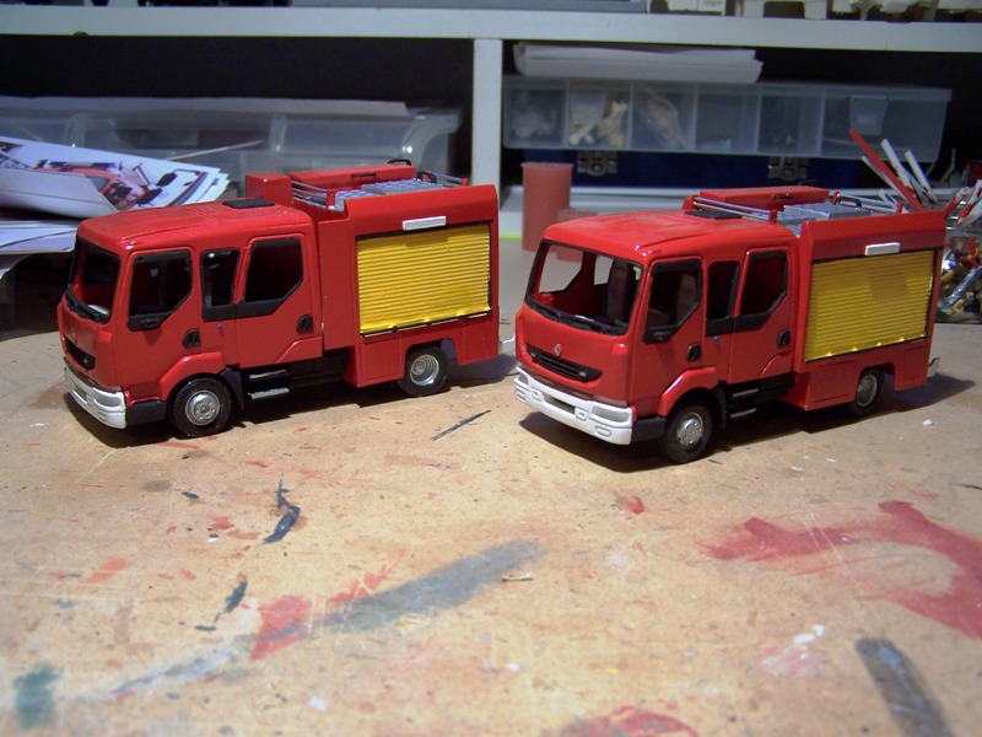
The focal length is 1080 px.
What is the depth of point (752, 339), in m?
0.315
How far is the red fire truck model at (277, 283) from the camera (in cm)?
35.5
